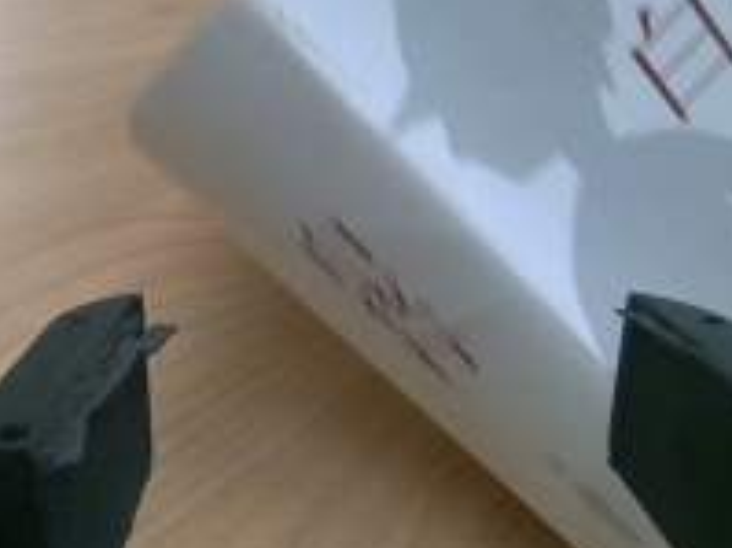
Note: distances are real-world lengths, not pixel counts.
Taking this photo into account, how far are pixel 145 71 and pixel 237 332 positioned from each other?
0.419 feet

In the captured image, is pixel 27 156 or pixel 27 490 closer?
pixel 27 490

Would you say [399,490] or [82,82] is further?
[82,82]

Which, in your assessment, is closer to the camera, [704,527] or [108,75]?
[704,527]

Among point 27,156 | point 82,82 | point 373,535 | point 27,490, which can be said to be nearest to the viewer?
point 27,490

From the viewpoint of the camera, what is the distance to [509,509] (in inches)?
8.46

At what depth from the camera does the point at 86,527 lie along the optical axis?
0.244 feet

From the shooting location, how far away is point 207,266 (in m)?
0.23

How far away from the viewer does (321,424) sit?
209mm

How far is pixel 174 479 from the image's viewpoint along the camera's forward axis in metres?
0.18

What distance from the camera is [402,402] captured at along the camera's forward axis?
0.744ft

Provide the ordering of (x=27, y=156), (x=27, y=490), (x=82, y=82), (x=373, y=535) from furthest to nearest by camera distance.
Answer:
1. (x=82, y=82)
2. (x=27, y=156)
3. (x=373, y=535)
4. (x=27, y=490)

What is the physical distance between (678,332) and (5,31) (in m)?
0.27

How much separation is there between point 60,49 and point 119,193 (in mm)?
79

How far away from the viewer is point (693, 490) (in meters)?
0.07

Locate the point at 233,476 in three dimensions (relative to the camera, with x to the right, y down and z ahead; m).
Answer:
(-0.032, 0.049, 0.188)

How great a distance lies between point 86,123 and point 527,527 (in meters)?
0.19

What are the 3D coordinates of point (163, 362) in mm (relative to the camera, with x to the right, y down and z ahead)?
(-53, 23, 204)

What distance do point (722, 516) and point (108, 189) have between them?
20.9cm

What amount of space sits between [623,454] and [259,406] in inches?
5.18

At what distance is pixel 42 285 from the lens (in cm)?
20.5

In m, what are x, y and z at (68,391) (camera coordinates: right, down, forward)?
(-0.030, 0.012, 0.077)

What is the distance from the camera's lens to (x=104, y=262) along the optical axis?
220 mm
